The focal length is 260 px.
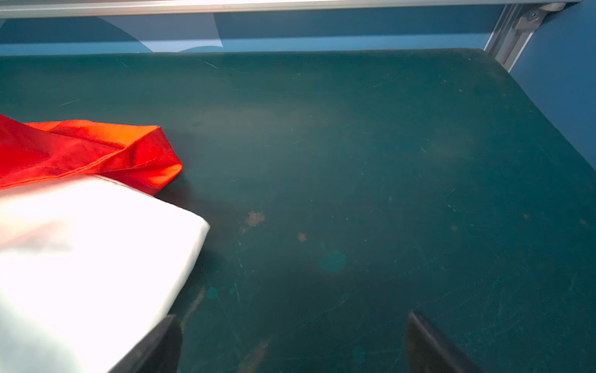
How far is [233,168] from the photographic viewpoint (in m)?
0.247

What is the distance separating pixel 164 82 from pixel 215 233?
24.9cm

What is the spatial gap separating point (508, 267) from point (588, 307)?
4.4 cm

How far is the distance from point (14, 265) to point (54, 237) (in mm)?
21

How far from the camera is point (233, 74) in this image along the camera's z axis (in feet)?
1.167

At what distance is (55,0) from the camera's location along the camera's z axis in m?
0.312

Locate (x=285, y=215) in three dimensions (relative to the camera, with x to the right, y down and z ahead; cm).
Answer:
(-1.0, 2.2, 21.5)

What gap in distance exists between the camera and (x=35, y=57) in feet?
1.301

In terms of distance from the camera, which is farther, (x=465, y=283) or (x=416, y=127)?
(x=416, y=127)

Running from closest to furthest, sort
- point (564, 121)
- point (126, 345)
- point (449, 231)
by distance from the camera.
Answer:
point (126, 345) < point (449, 231) < point (564, 121)

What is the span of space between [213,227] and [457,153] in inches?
9.42

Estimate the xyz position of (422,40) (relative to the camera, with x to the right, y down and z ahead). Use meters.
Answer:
(0.176, -0.194, 0.369)

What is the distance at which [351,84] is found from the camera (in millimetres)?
337

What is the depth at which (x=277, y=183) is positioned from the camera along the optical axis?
0.773 feet

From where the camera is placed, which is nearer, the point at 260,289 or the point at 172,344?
the point at 172,344

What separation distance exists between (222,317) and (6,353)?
0.105 meters

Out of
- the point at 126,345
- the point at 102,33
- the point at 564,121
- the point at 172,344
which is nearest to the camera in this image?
the point at 172,344

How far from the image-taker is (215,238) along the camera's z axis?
7.96 inches

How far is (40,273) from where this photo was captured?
143mm

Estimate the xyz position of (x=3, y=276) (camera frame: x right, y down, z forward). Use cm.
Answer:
(-16.5, 4.7, 13.8)

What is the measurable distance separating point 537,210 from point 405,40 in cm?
26.6

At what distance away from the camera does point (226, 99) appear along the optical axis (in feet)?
1.046

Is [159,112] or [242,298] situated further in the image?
[159,112]
